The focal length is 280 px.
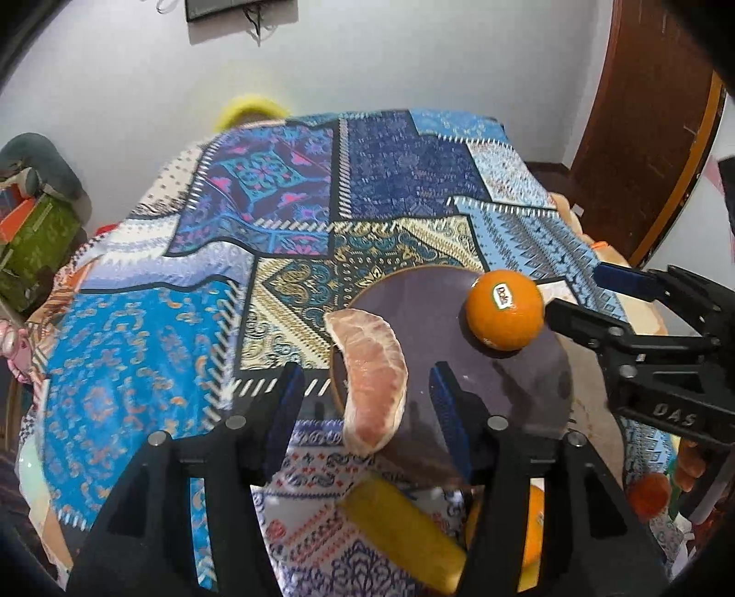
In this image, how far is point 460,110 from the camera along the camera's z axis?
3.770ft

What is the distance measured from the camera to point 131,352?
0.17 meters

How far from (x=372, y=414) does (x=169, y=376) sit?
163 millimetres

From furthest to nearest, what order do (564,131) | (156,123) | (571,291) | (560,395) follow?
1. (564,131)
2. (156,123)
3. (571,291)
4. (560,395)

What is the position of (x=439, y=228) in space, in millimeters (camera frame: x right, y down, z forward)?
(81, -77, 308)

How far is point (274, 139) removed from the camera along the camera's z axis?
1.230ft

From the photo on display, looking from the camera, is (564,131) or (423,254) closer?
(423,254)

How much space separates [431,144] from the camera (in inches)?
15.11

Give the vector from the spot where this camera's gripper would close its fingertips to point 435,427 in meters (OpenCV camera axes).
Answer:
(0.046, 0.055, 0.045)

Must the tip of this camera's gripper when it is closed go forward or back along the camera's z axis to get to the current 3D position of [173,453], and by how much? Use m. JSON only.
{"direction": "back", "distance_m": 0.076}

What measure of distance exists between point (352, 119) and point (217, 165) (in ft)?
0.84

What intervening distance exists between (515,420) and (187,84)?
1.30 metres

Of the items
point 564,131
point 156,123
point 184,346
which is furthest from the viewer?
point 564,131

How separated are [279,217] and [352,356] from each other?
19.9 cm

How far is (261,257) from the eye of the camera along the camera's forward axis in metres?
0.27

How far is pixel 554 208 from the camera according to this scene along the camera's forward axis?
35.7 centimetres

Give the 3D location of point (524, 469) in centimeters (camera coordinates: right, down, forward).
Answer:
(3.7, 4.1, 5.0)

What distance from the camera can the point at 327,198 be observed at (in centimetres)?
33.2

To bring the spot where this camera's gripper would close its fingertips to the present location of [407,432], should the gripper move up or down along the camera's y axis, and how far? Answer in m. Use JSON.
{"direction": "down", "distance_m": 0.055}

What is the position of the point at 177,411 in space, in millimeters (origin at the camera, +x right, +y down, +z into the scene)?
(-147, 89, 167)

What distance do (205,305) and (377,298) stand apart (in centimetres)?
14.6

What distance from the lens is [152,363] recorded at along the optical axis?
0.572ft

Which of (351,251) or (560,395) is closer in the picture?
(560,395)

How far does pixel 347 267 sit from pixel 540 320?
18.2 centimetres

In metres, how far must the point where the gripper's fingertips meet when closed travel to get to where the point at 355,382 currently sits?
0.04

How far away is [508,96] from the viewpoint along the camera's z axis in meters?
1.11
